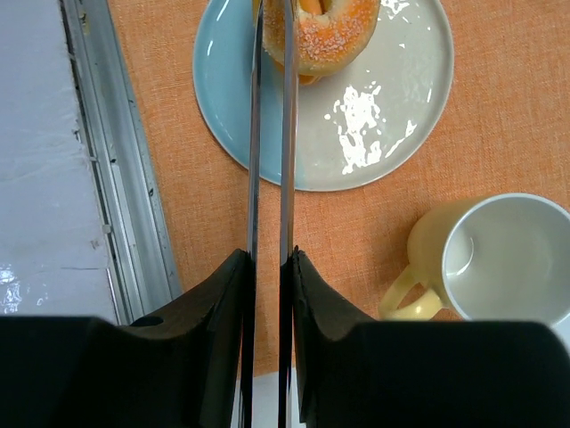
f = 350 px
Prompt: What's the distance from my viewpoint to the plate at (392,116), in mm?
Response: 283 millimetres.

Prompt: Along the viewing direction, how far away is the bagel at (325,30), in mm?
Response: 207 millimetres.

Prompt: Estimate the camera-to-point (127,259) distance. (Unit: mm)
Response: 313 millimetres.

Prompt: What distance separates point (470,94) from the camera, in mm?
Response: 284 millimetres.

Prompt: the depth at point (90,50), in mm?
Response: 308 millimetres.

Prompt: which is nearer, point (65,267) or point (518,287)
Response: Point (518,287).

